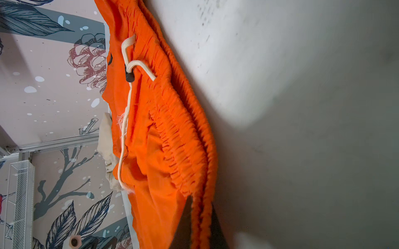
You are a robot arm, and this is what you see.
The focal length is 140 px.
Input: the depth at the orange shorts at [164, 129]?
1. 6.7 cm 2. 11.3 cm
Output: 2
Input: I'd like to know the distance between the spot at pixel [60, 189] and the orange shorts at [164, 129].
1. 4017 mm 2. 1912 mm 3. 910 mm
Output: 3
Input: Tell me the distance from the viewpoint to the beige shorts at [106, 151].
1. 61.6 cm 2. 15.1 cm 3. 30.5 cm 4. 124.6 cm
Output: 1
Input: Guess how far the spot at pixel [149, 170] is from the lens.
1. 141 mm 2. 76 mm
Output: 1
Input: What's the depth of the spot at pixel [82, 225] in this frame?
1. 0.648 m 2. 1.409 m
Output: 1
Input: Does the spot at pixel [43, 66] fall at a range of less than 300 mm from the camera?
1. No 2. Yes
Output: 1
